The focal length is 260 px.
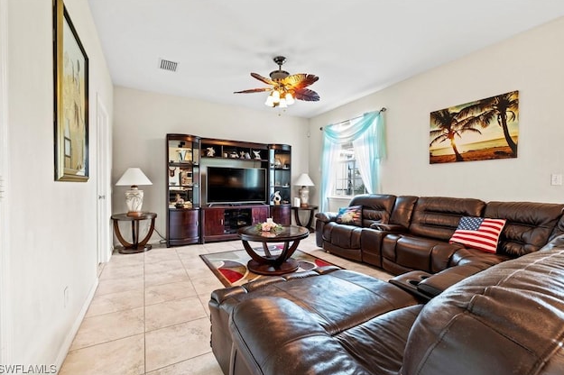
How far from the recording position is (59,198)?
1.65 metres

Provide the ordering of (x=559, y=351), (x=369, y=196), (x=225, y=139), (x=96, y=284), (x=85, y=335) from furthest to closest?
(x=225, y=139) > (x=369, y=196) > (x=96, y=284) > (x=85, y=335) > (x=559, y=351)

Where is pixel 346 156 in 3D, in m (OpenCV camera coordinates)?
(1.32, -0.64, 5.45)

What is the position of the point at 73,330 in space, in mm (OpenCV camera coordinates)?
(-1492, 1024, 1886)

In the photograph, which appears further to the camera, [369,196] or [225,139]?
[225,139]

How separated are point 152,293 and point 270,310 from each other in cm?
223

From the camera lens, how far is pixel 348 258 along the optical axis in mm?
3756

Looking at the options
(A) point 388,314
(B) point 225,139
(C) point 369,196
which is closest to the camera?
(A) point 388,314

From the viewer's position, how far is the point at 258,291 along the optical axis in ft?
5.15

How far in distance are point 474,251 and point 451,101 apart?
2030mm

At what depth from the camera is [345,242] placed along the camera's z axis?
3.77 metres

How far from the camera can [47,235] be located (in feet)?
4.76

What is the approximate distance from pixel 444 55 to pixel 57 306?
14.6 ft

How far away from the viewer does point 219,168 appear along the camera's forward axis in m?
5.10

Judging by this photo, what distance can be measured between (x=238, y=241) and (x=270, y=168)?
1.66 m

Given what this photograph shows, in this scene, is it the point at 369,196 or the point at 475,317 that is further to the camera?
the point at 369,196

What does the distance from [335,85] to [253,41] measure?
5.79 ft

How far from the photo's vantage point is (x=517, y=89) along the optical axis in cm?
287

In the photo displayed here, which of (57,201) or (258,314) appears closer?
(258,314)

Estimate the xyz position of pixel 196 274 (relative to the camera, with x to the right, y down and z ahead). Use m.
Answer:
(-1.04, 1.06, 3.19)

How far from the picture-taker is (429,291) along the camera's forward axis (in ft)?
4.62

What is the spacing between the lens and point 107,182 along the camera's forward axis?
3844 mm

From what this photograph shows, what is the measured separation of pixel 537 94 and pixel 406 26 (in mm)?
1533
